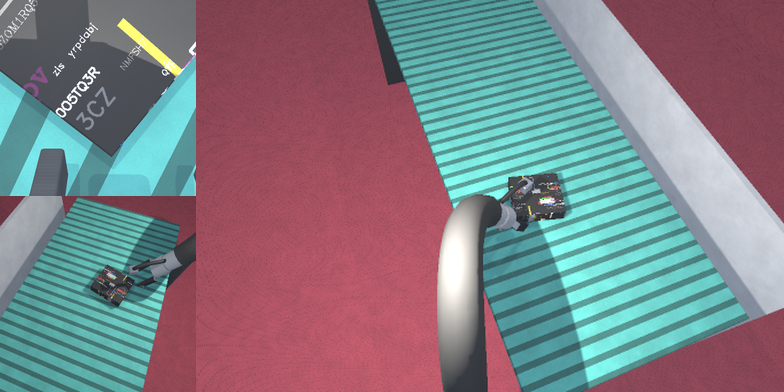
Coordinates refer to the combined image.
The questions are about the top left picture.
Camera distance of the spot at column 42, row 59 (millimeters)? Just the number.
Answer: 92
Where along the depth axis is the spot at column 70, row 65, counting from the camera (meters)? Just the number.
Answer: 0.093
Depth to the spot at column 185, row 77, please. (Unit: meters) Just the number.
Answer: 0.140
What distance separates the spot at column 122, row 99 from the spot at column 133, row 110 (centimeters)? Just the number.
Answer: 0.6
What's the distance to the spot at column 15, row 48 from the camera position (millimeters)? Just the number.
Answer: 91
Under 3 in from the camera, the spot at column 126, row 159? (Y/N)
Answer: N
